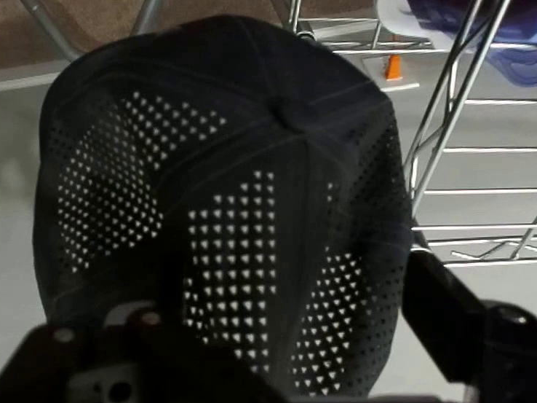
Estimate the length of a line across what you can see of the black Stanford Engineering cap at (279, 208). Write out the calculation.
Actual span ~ 14.6 cm
Edge pixels: (41, 164), (410, 233)
Apparent span = sqrt((410 - 41)**2 + (233 - 164)**2) = 375 px
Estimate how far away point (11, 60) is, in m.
1.24
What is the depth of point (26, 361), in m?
0.10
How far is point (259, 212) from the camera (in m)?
0.15
